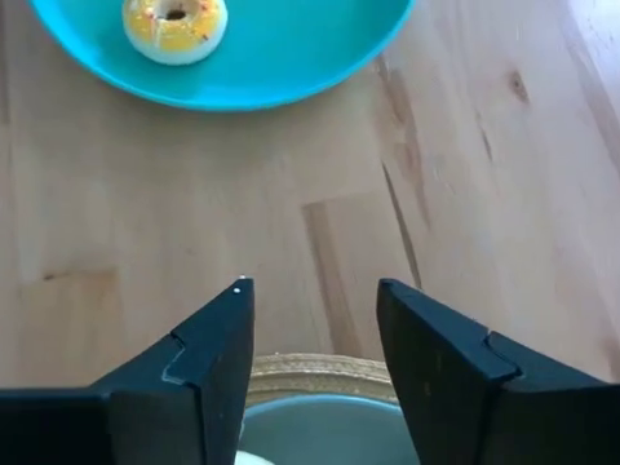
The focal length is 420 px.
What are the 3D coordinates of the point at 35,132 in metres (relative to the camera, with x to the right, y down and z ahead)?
(-0.132, -0.048, 0.193)

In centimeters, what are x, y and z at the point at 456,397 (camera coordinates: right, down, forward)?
(2.5, 2.8, 7.3)

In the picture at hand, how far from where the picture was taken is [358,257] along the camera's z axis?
0.198 m

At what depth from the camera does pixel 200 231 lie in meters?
0.192

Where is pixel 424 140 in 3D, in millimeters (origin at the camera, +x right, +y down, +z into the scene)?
(57, -47, 216)

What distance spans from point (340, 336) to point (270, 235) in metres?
0.055

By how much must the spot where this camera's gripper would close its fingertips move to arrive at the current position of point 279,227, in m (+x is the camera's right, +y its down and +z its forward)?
(-0.018, -0.020, 0.087)

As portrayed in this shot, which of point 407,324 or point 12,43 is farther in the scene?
point 12,43

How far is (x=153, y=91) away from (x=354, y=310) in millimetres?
137

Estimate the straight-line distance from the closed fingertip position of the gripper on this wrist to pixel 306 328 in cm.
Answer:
8.1

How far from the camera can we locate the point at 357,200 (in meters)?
0.204

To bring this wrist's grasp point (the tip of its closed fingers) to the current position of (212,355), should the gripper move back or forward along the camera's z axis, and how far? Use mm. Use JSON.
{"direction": "back", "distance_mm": 43}

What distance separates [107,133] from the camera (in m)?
0.198

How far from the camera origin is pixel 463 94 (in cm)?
22.6

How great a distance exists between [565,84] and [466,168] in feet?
0.259

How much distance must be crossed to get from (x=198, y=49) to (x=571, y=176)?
0.197 meters

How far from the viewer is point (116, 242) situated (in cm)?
18.6

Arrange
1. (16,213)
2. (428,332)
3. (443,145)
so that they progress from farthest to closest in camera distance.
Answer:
1. (443,145)
2. (16,213)
3. (428,332)

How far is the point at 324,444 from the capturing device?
16.8cm

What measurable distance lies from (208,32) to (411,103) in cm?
10.7

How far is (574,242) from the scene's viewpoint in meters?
0.213

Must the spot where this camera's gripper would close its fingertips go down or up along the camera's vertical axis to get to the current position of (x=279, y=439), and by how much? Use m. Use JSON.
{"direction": "down", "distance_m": 0.065}

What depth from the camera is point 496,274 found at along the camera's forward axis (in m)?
0.204

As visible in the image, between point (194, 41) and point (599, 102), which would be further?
point (599, 102)

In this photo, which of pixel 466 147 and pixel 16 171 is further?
pixel 466 147

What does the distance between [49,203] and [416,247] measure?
0.172m

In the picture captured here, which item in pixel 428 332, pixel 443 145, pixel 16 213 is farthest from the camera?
pixel 443 145
